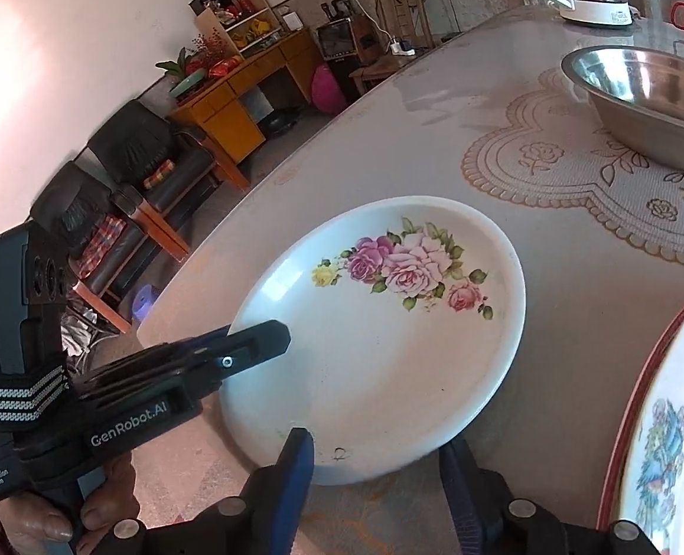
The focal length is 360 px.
measured depth of the surface at (384, 186) ... 27.0 cm
the surface at (427, 343) camera distance ... 15.5 cm
the surface at (549, 459)/the surface at (326, 323) farther from lens ... The surface at (326, 323)
the surface at (268, 149) camera distance ... 273.7 cm
the surface at (315, 99) depth ... 261.3 cm
distance the surface at (315, 99) to the surface at (427, 343) ... 286.0 cm
the surface at (642, 120) distance from lens ... 14.9 cm
